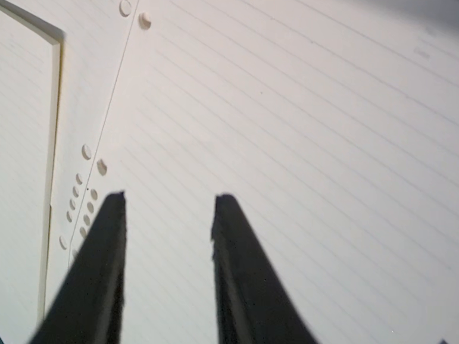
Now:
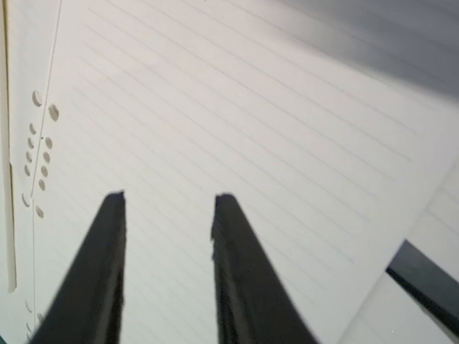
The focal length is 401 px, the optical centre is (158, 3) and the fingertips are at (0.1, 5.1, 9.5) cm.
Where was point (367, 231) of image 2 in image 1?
[407, 328]
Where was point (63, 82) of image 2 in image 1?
[115, 142]
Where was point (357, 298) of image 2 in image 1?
out of view
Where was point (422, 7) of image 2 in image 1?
out of view
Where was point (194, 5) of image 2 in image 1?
[250, 95]
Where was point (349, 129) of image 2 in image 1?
[395, 232]
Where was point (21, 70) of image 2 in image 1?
[72, 123]
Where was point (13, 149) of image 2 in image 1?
[55, 193]
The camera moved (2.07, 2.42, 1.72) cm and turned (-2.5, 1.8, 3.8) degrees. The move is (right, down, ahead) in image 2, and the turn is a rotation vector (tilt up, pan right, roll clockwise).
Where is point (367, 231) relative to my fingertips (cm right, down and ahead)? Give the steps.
Match in image 1: (407, 328)
Lens distortion: small, but non-square pixels can throw off triangulation
Estimated depth ≈ 12.8 cm
Right of the camera ≈ 6.7 cm
Down from the camera ≈ 6.8 cm
Offset = (right, down, depth) - fingertips = (6.7, 6.8, 12.8) - (0.1, 5.1, 9.5) = (6.6, 1.7, 3.3) cm
Would the fingertips close on that exact spot? no
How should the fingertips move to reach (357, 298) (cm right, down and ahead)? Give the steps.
Match in image 1: out of view, so can't triangulate
Estimated depth ≈ 13.6 cm
Right of the camera ≈ 6.8 cm
Down from the camera ≈ 9.4 cm
Offset = (right, down, depth) - fingertips = (6.8, 9.4, 13.6) - (0.1, 5.1, 9.5) = (6.7, 4.3, 4.1) cm
Would the fingertips close on that exact spot? no
